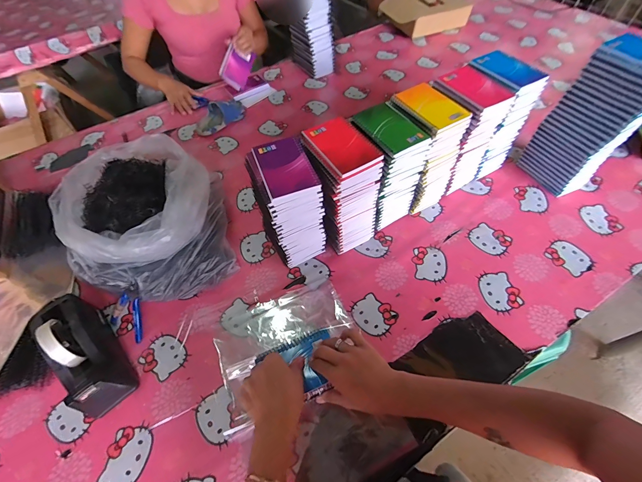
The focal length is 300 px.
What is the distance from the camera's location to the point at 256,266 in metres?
0.674

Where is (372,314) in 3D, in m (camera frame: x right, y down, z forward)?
(0.102, 0.146, 0.594)

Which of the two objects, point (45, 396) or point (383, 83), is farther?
point (383, 83)

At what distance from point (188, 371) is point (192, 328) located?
0.263 feet

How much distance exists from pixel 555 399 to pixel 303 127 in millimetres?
875

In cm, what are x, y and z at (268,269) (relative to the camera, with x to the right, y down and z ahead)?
(-11.9, 6.3, 66.8)

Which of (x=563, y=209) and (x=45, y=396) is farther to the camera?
(x=563, y=209)

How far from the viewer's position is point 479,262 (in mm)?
649

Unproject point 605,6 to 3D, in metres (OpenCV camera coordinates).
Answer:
(1.288, -1.060, 1.349)

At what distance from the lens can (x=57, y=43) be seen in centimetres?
153.3

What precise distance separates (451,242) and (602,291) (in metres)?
0.302

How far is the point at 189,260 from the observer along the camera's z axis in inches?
23.73

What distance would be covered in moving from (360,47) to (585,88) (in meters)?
0.854

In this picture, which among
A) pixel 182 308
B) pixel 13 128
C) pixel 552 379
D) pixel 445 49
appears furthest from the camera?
pixel 13 128

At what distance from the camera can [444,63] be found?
44.91 inches

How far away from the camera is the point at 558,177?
29.05 inches

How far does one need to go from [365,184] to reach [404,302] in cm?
25.4

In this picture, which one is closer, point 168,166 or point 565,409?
point 565,409

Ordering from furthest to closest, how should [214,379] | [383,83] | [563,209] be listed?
[383,83]
[563,209]
[214,379]

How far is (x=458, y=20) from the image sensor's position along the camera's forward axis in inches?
49.05

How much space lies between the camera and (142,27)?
1044 mm

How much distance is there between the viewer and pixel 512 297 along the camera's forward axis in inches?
23.73

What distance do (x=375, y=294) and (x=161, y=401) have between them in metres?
0.444
